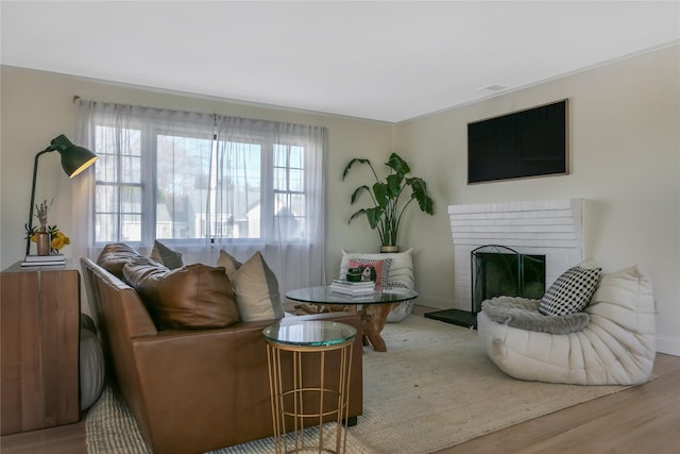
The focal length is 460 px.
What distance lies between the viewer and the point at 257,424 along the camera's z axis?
6.62 ft

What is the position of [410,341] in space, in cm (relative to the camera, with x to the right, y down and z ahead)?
(61, 98, 398)

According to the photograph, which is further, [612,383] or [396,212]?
[396,212]

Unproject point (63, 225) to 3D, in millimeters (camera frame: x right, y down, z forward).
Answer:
(-2567, -10, 4305)

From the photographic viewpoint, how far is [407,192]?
20.0 ft

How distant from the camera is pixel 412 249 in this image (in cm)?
577

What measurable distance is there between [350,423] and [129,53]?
3.28 metres

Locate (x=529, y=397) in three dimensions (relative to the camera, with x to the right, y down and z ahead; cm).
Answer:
(111, 99, 271)

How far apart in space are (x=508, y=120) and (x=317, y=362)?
3.68 meters

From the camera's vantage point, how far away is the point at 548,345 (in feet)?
9.51

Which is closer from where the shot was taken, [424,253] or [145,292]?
[145,292]

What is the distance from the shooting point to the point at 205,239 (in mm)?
4938

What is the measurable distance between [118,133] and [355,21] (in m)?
2.65

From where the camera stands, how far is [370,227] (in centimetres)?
617

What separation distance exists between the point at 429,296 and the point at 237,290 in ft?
13.2

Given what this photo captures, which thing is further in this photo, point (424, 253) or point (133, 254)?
point (424, 253)

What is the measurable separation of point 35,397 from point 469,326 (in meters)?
3.55

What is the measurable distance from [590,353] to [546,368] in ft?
0.93

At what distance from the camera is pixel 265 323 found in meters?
2.09

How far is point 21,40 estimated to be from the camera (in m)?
3.49

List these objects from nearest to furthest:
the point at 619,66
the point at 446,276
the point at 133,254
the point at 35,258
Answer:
the point at 35,258, the point at 133,254, the point at 619,66, the point at 446,276

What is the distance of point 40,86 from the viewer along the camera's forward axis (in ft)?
13.9

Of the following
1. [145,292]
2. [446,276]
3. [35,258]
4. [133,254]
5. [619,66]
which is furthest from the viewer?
[446,276]
